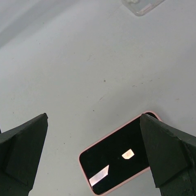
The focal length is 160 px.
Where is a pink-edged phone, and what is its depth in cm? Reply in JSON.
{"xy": [119, 165], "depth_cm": 24.7}
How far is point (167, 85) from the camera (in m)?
0.277
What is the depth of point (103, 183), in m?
0.245
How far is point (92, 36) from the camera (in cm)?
36.3
